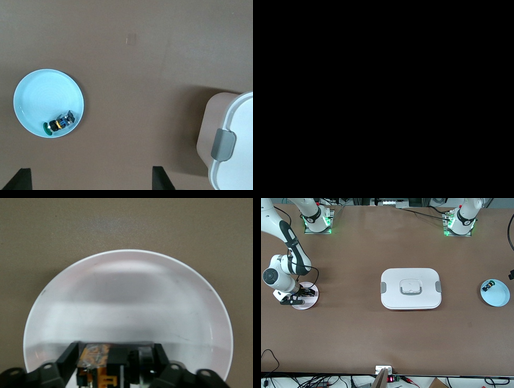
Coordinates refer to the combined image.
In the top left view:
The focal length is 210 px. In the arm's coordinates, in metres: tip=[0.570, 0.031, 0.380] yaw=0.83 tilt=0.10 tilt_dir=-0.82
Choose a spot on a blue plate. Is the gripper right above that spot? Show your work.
Blue plate: at (38, 96)
Where the gripper would land: (103, 89)
Gap right in the picture ≈ -0.177 m
Gap up in the picture ≈ -0.015 m
Picture right, in the arm's axes = (cos(yaw), sin(yaw)) = (cos(0.83), sin(0.83)) = (0.675, 0.738)
Picture up, in the arm's axes = (-sin(yaw), cos(yaw)) = (-0.738, 0.675)
Move = gap right × picture right + gap up × picture up = -0.177 × (0.675, 0.738) + (-0.015) × (-0.738, 0.675) = (-0.108, -0.141) m
Target = tip + move = (0.570, 0.031) + (-0.108, -0.141) = (0.462, -0.110) m
Length of the move = √((-0.108)² + (-0.141)²) = 0.178 m
Lined up (within 0.02 m)? 0.178 ≥ 0.02, so no
